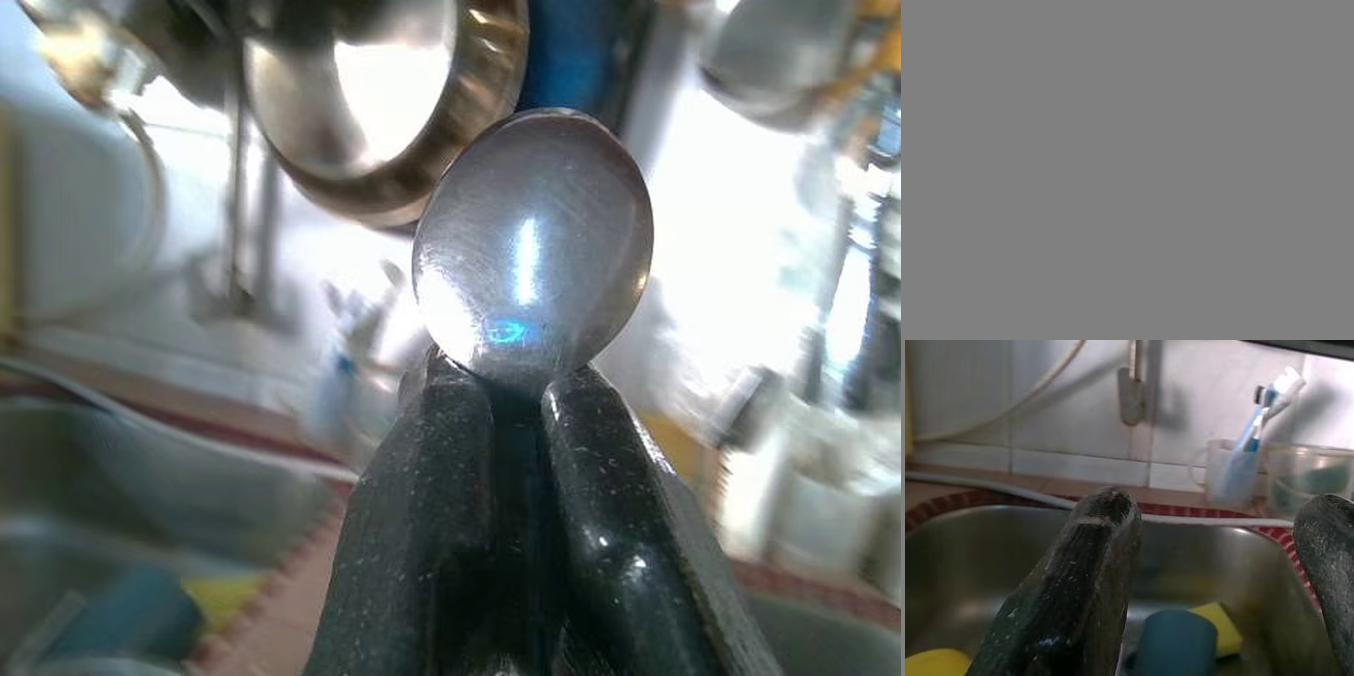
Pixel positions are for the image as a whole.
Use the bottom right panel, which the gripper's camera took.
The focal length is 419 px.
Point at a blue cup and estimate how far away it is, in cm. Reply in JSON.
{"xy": [1174, 668], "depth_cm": 38.1}
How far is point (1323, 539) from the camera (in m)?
0.091
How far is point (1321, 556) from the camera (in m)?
0.091
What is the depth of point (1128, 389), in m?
0.471
